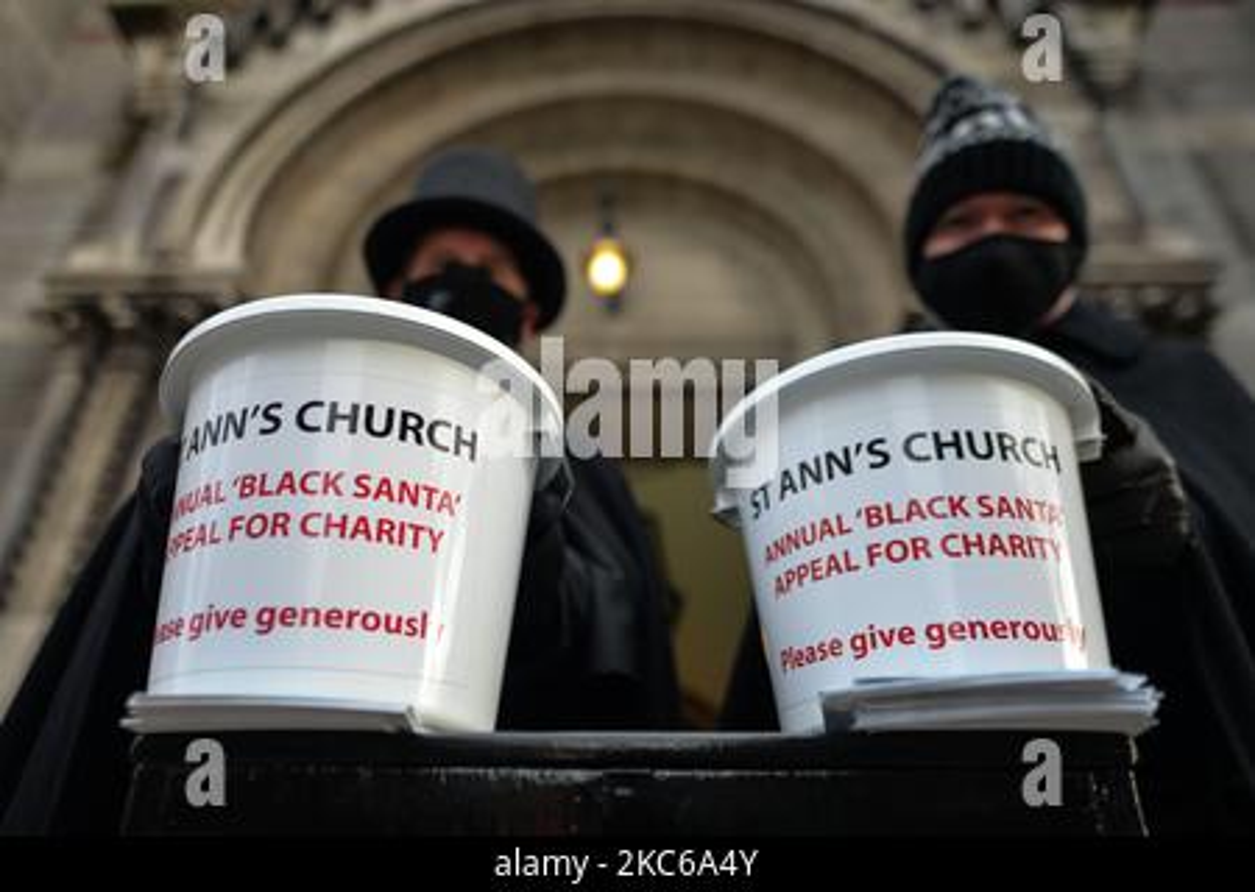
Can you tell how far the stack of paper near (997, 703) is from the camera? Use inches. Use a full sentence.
Relative to the camera, the stack of paper near (997, 703) sits at a depth of 33.2 in.
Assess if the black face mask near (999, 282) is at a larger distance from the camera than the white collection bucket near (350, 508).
yes
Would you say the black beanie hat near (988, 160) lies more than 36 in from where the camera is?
yes
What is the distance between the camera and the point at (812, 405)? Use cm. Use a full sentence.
Seen from the camera, the point at (812, 405) lies at a depth of 97.1 cm.
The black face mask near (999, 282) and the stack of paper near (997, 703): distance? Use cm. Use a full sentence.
The vector from the black face mask near (999, 282) to the stack of paper near (997, 703) has a length of 65.7 cm.
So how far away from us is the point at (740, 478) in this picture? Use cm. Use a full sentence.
From the lens, the point at (740, 478) is about 101.2 cm away.
